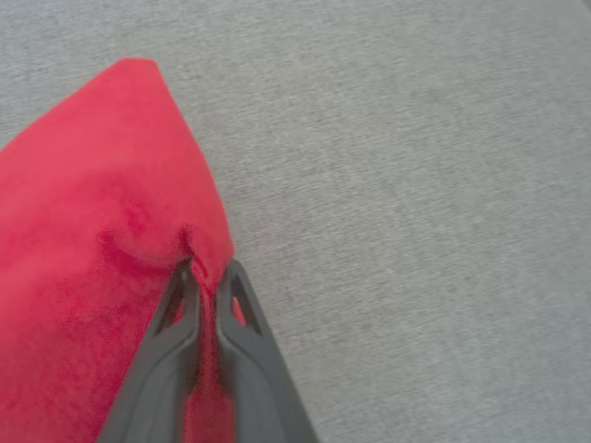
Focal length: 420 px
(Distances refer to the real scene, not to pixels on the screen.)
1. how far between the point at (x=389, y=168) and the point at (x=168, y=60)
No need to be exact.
12 cm
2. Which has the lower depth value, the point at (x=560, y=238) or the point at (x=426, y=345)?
the point at (x=426, y=345)
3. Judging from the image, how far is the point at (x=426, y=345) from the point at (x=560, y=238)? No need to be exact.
8 cm
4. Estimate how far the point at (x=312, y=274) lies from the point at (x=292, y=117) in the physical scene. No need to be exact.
7 cm
